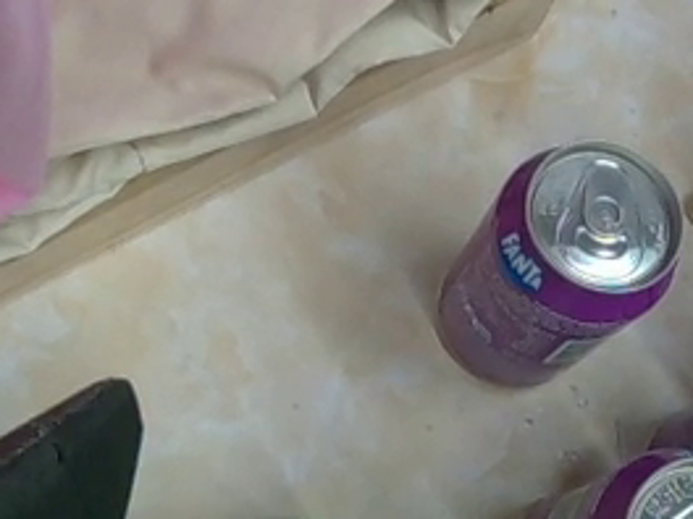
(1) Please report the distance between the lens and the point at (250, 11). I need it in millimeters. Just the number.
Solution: 368
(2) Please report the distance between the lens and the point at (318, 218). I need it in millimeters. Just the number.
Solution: 441
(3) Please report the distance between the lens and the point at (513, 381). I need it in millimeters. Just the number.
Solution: 413
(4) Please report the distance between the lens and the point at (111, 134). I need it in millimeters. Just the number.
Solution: 347
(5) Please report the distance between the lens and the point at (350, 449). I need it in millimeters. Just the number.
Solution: 408
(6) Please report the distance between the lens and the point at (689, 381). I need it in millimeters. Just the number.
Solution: 435
